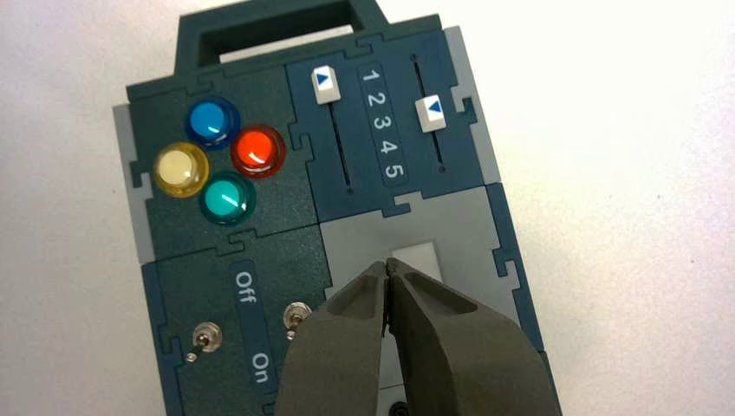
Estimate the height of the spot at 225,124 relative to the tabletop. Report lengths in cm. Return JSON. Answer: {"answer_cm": 9.3}
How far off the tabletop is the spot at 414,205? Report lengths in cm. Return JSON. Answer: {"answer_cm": 8.6}
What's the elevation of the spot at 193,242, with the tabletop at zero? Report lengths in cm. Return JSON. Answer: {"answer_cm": 8.7}
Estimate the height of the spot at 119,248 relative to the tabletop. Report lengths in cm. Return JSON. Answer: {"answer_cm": 0.0}
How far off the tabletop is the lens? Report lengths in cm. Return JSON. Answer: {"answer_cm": 29.8}
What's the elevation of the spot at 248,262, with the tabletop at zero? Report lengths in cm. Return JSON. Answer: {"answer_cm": 8.7}
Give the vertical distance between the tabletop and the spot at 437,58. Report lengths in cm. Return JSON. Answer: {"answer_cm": 8.6}
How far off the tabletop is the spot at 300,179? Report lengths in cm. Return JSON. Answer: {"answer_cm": 8.7}
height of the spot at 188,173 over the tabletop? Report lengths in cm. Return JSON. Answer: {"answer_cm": 9.4}
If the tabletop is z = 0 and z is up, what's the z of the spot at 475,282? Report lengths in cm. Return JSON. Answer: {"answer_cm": 8.6}
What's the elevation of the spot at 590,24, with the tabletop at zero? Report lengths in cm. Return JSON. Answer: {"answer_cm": 0.0}
